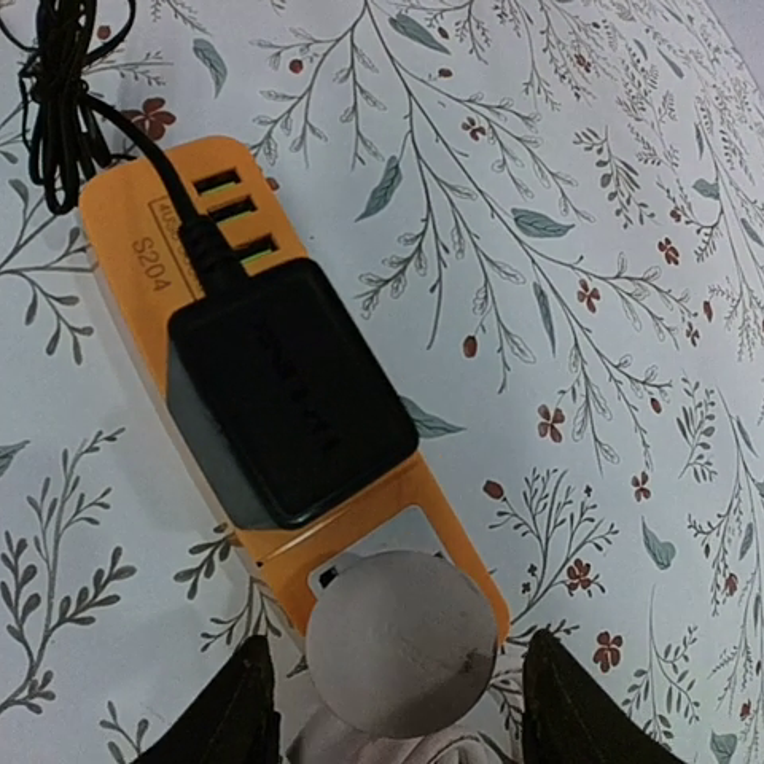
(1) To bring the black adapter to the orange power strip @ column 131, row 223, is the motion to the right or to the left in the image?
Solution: left
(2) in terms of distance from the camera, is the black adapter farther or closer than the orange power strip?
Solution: closer
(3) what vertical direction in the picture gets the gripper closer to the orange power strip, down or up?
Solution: up
